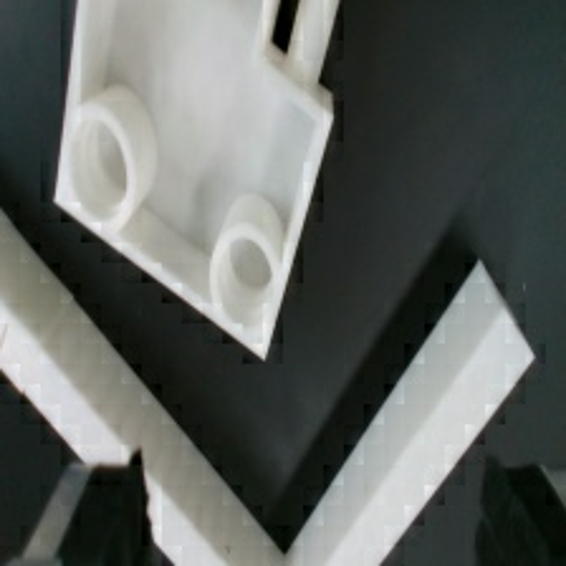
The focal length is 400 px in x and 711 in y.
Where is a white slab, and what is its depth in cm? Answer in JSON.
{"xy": [193, 145], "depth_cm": 19.1}
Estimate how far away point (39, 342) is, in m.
0.194
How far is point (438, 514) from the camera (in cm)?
23.5
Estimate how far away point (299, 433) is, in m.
0.229
